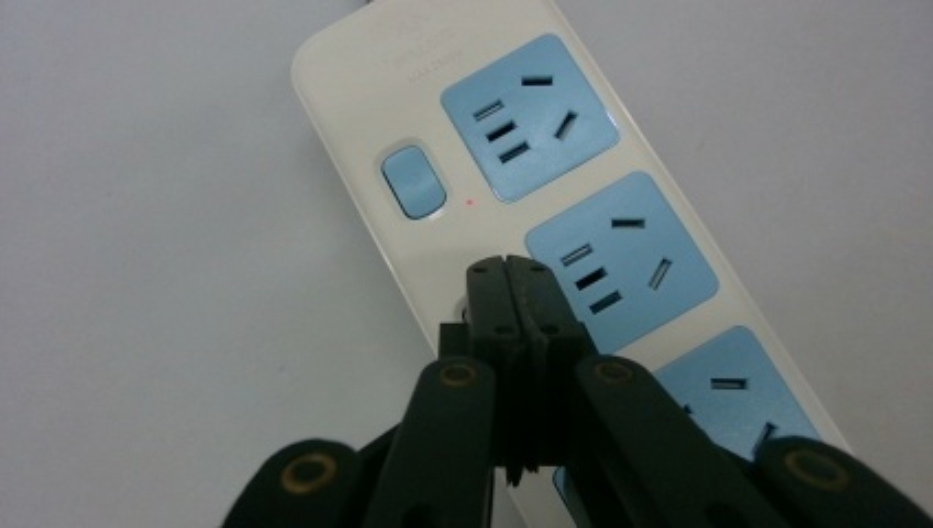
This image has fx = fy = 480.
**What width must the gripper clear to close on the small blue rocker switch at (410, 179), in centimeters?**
roughly 1.1 cm

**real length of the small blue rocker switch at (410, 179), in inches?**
roughly 0.7 in

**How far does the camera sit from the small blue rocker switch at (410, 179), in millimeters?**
roughly 119 mm

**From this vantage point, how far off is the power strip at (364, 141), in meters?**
roughly 0.122 m

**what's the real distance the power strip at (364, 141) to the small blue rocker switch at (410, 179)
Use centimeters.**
roughly 1.6 cm

